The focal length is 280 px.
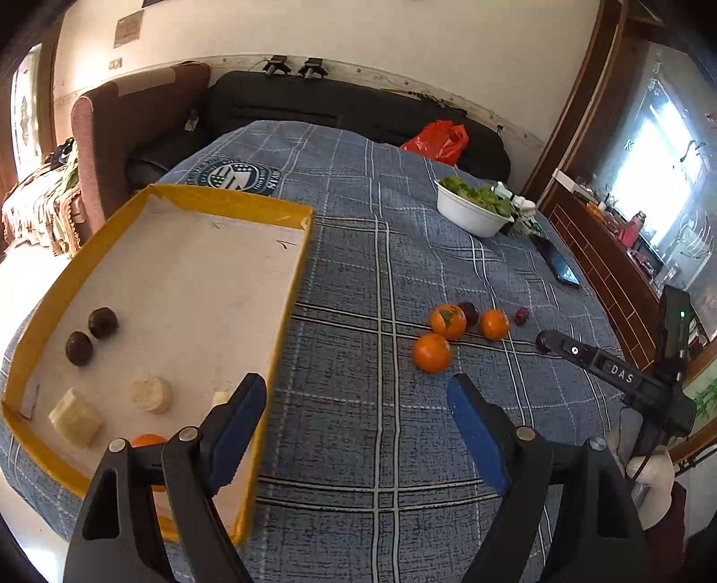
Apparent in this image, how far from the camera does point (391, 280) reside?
12.07 inches

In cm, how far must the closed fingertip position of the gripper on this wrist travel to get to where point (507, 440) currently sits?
7.9

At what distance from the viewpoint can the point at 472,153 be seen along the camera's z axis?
129.9cm

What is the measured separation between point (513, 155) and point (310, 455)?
2.014m

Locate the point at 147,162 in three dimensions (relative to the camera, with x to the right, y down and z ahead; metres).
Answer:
(-0.935, -0.620, 0.840)

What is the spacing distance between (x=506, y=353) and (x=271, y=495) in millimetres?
272

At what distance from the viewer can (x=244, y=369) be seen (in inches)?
7.58

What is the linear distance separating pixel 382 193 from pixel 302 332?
290 millimetres

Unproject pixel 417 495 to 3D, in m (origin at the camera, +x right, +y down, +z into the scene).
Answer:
(0.044, 0.139, 0.160)

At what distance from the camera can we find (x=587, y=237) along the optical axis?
0.882m

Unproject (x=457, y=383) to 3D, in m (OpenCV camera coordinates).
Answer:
(0.038, 0.031, 0.099)

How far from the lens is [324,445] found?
0.173 meters

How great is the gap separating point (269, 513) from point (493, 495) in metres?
0.171

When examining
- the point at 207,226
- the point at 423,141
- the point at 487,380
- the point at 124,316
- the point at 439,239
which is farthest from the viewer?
the point at 423,141

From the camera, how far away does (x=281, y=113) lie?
3.859ft

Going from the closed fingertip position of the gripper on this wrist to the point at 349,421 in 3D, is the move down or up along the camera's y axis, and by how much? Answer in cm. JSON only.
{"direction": "down", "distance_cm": 5.3}

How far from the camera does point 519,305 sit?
34.8 centimetres

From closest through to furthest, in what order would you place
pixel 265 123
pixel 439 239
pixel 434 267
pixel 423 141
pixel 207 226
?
pixel 207 226 < pixel 434 267 < pixel 439 239 < pixel 265 123 < pixel 423 141

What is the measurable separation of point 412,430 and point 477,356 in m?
0.116

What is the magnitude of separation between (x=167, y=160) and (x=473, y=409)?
138.0 cm

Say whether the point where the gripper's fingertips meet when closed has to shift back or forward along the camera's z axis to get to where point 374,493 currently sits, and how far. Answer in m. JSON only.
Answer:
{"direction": "forward", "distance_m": 0.026}

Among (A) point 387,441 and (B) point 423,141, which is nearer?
(A) point 387,441

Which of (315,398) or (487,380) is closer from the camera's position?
(315,398)

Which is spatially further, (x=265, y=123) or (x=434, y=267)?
(x=265, y=123)

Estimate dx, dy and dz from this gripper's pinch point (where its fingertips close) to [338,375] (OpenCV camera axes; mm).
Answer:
(-15, 24, 84)

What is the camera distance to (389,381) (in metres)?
0.222

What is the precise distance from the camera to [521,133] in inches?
53.47
